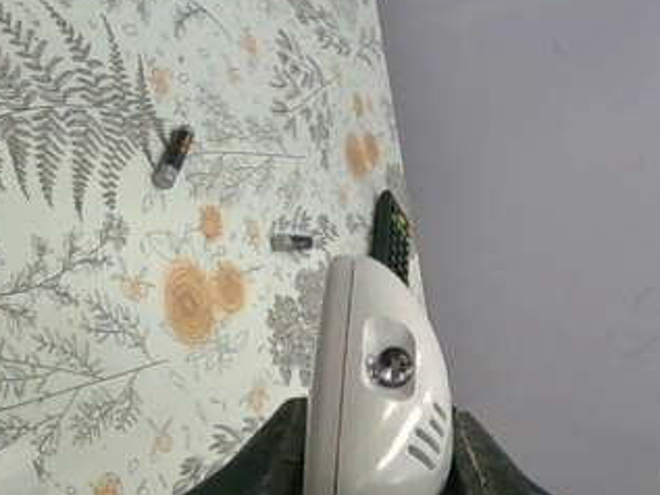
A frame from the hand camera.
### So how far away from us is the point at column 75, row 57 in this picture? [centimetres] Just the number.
40.0

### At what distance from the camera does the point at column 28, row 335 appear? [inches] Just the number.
13.3

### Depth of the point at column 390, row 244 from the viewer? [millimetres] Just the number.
678

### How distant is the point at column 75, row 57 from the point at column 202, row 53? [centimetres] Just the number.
11.4

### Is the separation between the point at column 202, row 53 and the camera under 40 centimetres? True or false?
false

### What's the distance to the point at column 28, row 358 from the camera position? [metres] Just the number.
0.334

